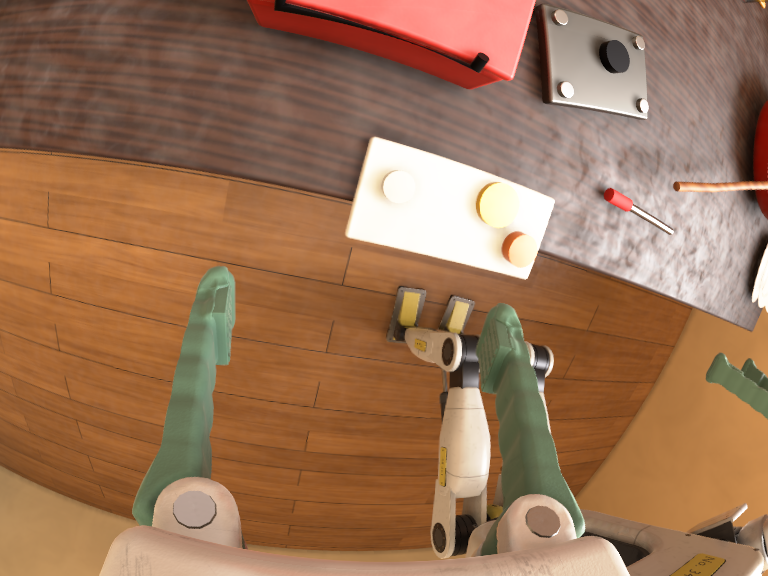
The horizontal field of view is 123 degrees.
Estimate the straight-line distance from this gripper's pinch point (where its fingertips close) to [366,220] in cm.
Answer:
24.5

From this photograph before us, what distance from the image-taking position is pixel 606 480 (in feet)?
6.71

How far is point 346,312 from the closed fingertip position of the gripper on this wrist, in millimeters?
1118

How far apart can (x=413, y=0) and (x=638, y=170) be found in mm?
441

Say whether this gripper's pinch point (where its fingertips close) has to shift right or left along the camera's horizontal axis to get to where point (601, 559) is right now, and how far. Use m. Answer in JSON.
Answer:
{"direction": "right", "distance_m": 0.053}

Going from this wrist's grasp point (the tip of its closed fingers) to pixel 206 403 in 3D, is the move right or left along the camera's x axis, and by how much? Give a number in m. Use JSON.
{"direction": "left", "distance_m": 0.042}

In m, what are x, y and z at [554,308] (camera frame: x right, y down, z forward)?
(0.750, 0.090, 1.458)

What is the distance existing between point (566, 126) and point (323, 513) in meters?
2.08

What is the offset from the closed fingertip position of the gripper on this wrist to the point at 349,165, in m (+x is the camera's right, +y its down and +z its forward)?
(-0.028, -0.150, 0.210)

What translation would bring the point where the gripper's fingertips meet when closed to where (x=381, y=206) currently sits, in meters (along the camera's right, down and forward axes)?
(0.008, -0.105, 0.225)

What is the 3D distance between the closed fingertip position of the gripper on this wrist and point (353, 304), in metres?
1.11

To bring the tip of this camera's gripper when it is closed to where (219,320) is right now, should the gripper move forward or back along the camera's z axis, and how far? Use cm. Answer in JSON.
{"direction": "back", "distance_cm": 4.7}

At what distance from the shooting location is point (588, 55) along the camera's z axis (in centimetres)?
35.2

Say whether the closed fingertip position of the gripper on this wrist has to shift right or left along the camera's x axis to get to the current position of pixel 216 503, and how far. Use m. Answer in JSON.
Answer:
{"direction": "left", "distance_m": 0.023}

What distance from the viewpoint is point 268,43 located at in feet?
1.04

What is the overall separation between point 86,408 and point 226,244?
1.16 metres

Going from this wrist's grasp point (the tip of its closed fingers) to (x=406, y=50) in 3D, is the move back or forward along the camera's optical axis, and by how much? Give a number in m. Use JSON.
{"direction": "forward", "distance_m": 0.118}

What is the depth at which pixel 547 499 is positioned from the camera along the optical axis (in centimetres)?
7.2

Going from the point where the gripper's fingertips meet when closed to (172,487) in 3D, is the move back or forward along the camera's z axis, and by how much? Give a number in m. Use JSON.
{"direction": "back", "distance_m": 0.118}

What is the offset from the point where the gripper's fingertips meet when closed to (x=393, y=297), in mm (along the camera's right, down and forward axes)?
(45, 22, 1120)
